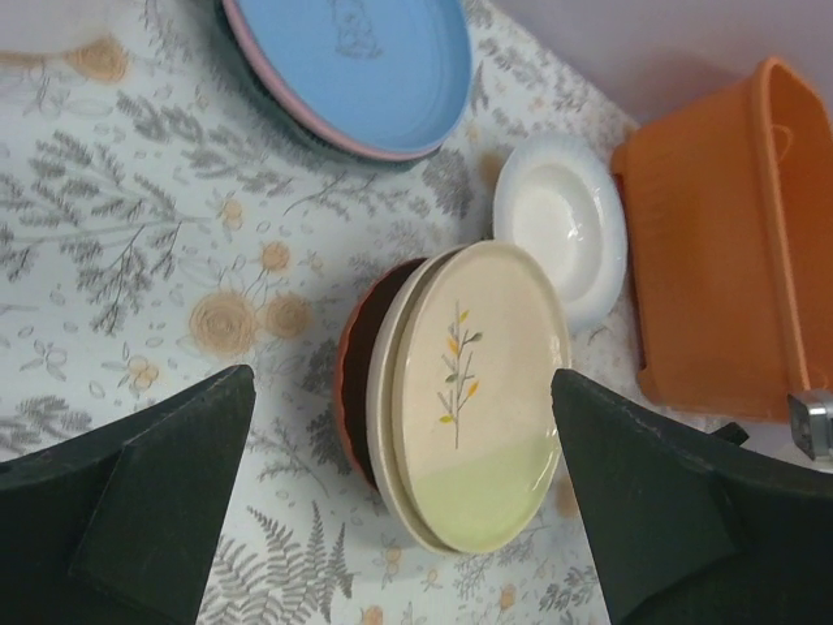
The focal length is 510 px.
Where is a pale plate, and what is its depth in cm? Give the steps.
Pixel: (484, 345)
Opposite edges: (461, 551), (495, 242)
Size in the image = √((495 − 461)² + (551 − 242)²) = 311 px
Actual size ≈ 20.1 cm
Distance from the camera = focal length × actual size / size in the image = 510 × 20.1 / 311 = 33.0 cm
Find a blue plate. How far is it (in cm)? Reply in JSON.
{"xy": [371, 72], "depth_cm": 35.9}
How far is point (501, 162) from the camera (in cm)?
48.2
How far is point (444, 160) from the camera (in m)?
0.433
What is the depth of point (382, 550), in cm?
35.4
